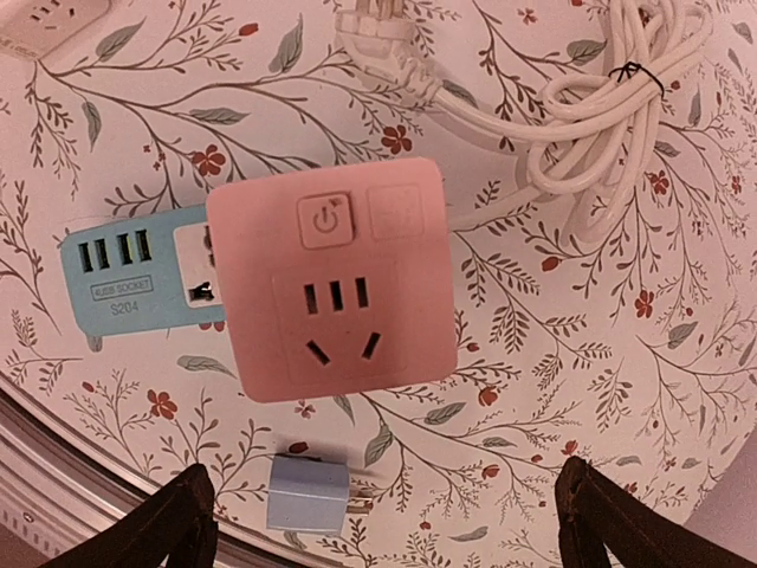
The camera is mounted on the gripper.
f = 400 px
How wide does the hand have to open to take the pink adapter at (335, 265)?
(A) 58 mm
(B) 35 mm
A
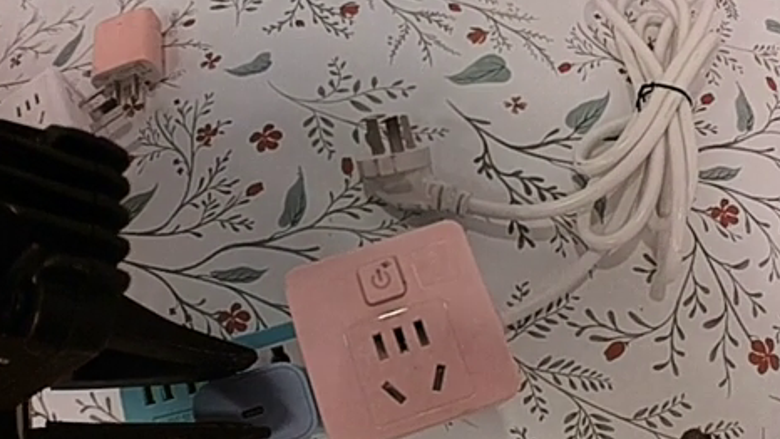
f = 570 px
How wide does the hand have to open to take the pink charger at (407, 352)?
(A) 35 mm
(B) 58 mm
B
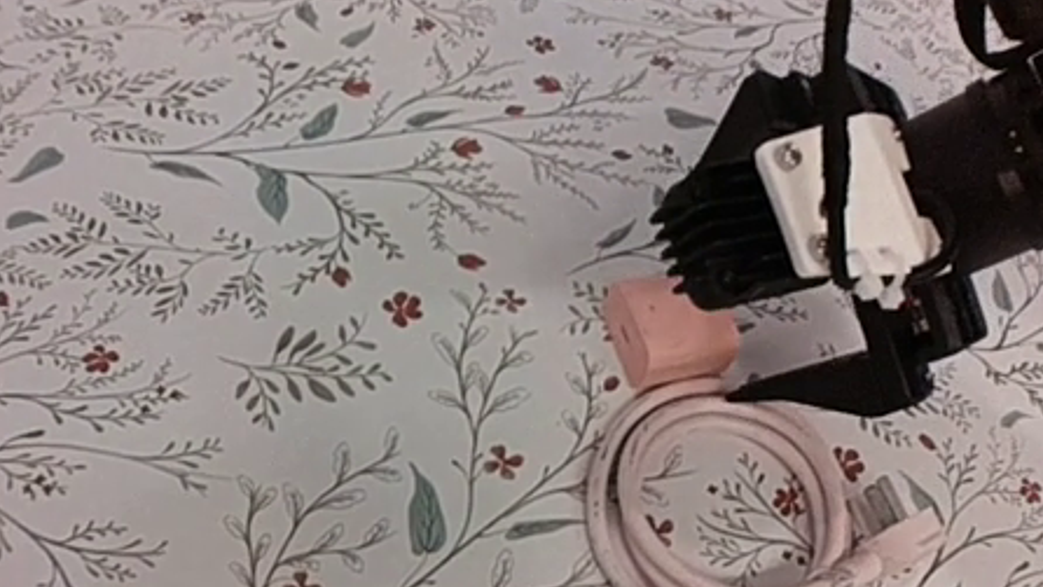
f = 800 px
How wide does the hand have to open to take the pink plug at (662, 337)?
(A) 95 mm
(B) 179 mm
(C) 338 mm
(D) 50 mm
D
